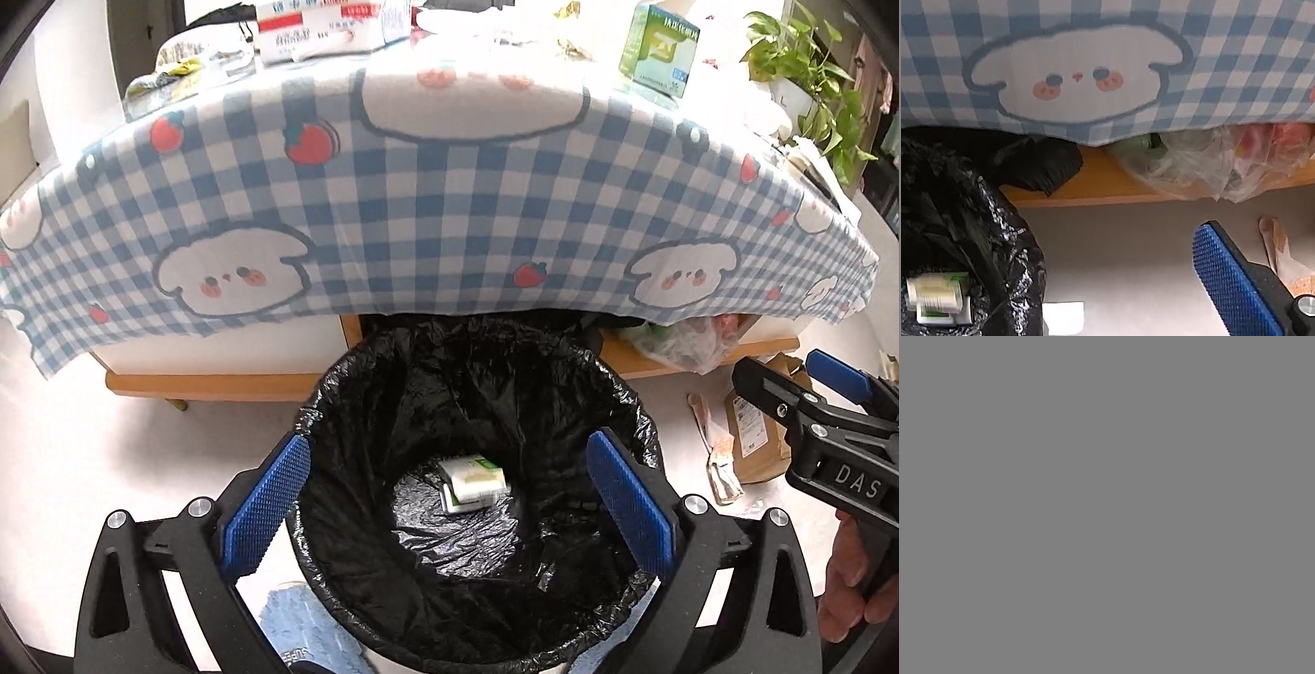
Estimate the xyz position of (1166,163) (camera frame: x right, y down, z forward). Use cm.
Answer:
(5.4, -0.4, 34.1)

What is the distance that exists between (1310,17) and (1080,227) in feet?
1.35

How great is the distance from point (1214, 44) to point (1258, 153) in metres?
0.19

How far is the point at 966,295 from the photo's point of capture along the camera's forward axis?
1.392 feet

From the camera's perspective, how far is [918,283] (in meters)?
0.40

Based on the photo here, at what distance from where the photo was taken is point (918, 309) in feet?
1.26

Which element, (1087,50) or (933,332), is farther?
(933,332)

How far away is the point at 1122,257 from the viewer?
512mm

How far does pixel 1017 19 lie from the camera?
6.55 inches

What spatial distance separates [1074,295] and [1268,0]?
0.42 m

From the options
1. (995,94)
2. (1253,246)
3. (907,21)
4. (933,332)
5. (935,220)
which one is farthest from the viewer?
(1253,246)

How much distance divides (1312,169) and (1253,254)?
0.17 metres

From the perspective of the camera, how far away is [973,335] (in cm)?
41.5

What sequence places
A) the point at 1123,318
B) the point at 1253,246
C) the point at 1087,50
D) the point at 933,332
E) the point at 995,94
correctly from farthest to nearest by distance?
the point at 1253,246 > the point at 1123,318 > the point at 933,332 > the point at 995,94 > the point at 1087,50

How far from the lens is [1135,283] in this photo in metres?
0.50

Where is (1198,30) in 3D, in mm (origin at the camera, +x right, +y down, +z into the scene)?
(51, -72, 189)

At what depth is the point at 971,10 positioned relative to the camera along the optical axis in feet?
0.52

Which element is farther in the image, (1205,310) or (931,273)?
(1205,310)

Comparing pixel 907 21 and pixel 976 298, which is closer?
pixel 907 21

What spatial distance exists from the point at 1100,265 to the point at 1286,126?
0.30 m

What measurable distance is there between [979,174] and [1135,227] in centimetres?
31.7

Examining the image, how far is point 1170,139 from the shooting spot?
327 millimetres

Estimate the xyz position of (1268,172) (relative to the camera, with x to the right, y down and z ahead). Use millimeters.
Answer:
(173, 9, 374)
